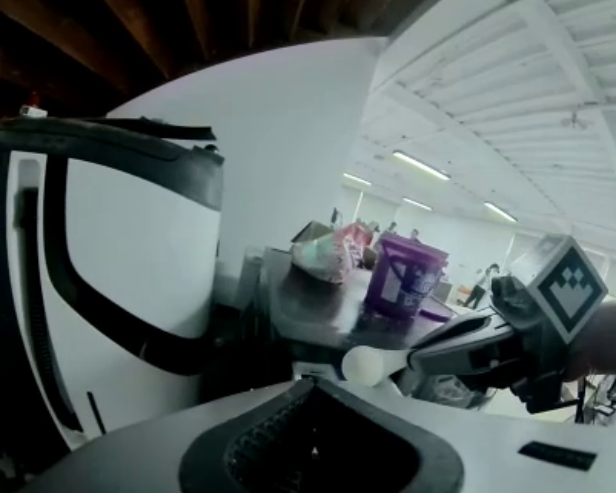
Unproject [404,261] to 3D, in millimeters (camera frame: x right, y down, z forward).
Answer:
(200, 30, 456)

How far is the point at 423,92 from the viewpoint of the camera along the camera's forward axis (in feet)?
7.109

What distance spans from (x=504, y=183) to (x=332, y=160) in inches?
138.97

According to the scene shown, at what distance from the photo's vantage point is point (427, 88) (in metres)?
2.045

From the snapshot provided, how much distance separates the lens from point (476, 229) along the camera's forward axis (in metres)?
4.695

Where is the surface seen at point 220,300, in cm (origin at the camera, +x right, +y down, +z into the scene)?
(-68.7, 41.5, 172.1)

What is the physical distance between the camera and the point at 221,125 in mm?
1408

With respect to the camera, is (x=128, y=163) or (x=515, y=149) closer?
(x=128, y=163)

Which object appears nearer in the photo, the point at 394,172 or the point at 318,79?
the point at 318,79

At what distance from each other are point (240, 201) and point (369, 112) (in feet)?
8.241

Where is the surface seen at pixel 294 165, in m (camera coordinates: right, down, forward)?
(-0.098, -0.578, 1.606)

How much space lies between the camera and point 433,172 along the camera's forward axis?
3.931 metres

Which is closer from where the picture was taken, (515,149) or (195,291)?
(195,291)

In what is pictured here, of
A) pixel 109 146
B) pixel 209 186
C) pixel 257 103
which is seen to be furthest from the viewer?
pixel 257 103

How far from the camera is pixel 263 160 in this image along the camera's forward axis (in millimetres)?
1541

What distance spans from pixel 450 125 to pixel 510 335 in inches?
123.71

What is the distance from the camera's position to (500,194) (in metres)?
3.687

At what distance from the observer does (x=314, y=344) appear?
0.948 ft

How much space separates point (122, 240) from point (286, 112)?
4.891 feet

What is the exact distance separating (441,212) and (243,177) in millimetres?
4977

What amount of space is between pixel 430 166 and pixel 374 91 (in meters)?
2.414

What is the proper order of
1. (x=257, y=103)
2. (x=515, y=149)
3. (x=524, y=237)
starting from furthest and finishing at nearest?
(x=524, y=237), (x=515, y=149), (x=257, y=103)

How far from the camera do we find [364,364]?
22.4 cm
